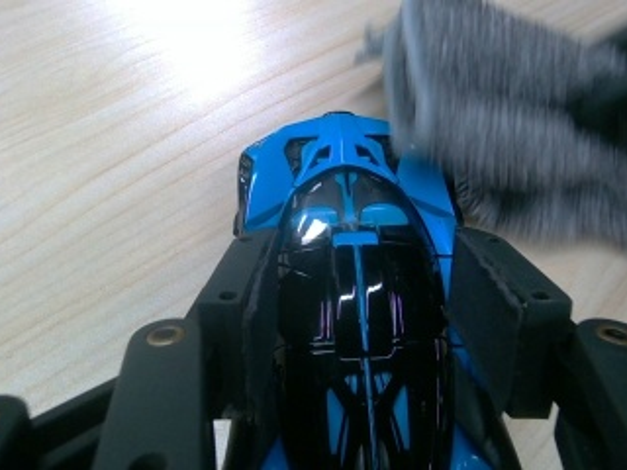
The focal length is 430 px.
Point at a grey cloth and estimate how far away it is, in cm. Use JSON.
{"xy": [484, 73], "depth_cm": 13.3}
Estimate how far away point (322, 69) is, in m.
0.187
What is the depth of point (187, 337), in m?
0.066
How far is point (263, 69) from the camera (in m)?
0.186
